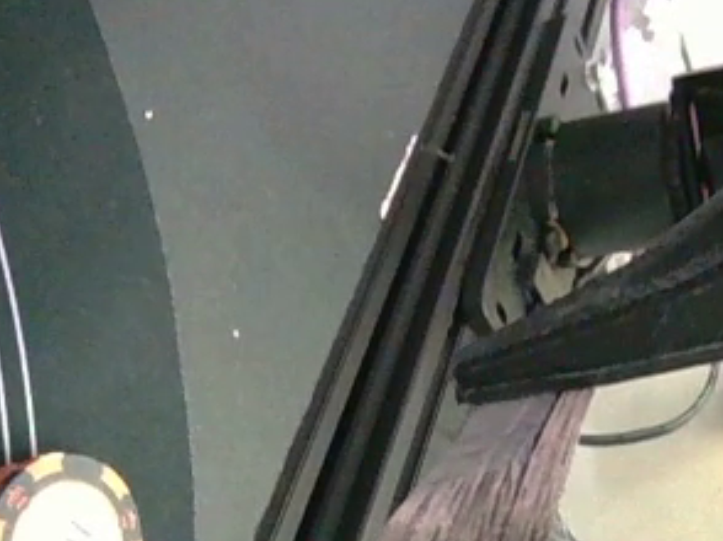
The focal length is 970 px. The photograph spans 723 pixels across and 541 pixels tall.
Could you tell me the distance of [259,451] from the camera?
0.266 metres

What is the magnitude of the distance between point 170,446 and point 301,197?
3.74 inches

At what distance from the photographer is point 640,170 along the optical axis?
1.308ft

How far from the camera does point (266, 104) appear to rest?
0.953ft

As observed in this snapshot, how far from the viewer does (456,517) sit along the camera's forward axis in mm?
76

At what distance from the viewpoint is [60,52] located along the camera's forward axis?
22.7 centimetres

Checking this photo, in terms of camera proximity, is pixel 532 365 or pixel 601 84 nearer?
pixel 532 365

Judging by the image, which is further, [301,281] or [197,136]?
[301,281]

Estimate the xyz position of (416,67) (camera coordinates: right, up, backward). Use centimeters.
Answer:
(2.1, 7.4, -37.1)

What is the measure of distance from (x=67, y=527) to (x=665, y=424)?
457 mm

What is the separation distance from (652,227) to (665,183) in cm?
2.0

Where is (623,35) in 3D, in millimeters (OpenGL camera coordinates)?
(150, 133, -561)

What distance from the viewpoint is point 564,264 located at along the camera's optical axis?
43.0 cm

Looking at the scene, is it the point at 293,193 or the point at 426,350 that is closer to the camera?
the point at 293,193

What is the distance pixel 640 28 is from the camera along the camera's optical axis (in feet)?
1.948

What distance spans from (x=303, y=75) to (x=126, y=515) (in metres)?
0.154

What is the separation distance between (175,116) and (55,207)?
0.165 ft

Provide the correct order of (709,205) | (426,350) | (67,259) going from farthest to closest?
(426,350) > (67,259) > (709,205)

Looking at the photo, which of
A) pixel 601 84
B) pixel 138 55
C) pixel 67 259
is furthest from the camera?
pixel 601 84

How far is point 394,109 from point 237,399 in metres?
0.137

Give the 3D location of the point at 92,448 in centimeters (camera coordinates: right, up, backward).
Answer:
(-6.0, -4.0, -21.6)

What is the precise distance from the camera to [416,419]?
1.101 feet

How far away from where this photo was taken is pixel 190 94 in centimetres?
26.4
